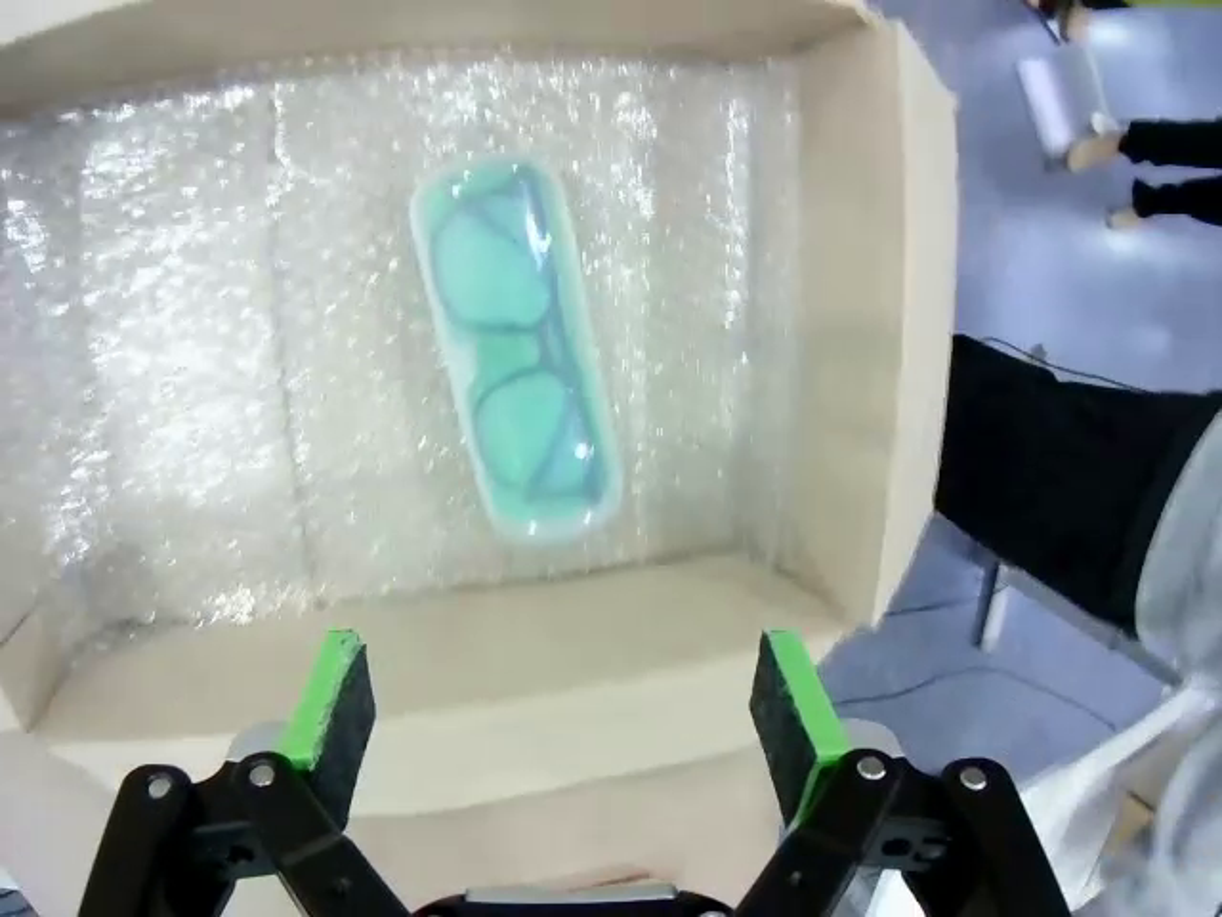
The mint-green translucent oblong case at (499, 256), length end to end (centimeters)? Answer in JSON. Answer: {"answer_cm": 16.3}
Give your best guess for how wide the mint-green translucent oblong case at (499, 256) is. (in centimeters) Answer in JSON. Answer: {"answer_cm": 6.0}
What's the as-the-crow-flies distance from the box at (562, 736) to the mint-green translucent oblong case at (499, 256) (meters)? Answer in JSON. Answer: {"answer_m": 0.198}
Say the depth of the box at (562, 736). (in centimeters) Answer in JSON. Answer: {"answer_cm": 27.7}
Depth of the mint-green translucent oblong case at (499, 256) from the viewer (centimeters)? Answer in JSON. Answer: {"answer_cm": 26.0}
